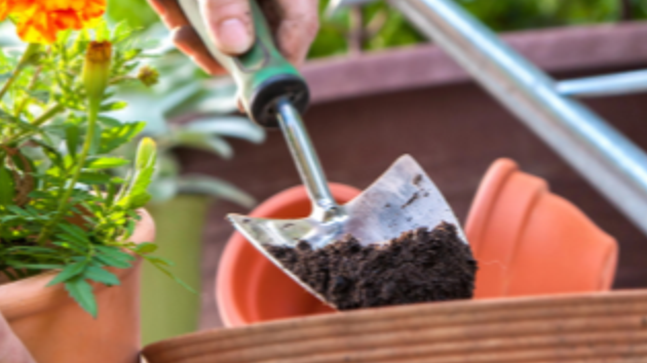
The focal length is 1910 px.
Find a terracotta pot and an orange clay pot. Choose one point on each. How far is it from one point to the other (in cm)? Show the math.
Terracotta pot: pixel (533, 238), depth ≈ 104.0 cm
Orange clay pot: pixel (261, 275), depth ≈ 108.0 cm
Difference across the image ≈ 15.2 cm
Depth difference = 108.0 - 104.0 = 4.0 cm
Distance = √(difference across the image² + depth difference²) = √(15.2² + 4.0²) = 15.7 cm
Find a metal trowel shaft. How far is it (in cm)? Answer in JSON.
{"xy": [307, 158], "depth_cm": 99.8}
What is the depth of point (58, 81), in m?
0.992
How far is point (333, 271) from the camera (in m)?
0.963
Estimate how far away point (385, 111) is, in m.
1.441
